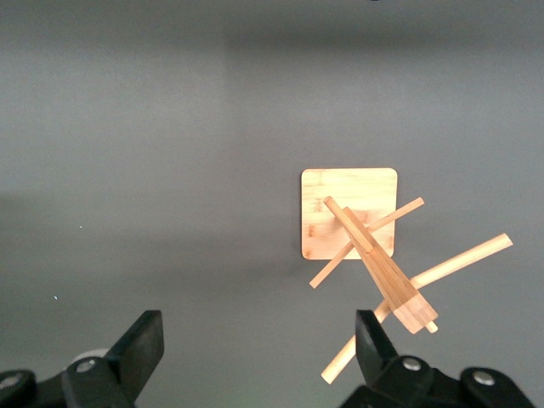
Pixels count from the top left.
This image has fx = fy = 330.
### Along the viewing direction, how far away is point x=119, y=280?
62.4 cm

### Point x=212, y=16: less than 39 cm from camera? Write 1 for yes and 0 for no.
0

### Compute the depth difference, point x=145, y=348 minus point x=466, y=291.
-47.2 cm

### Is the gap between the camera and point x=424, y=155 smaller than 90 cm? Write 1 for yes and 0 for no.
1

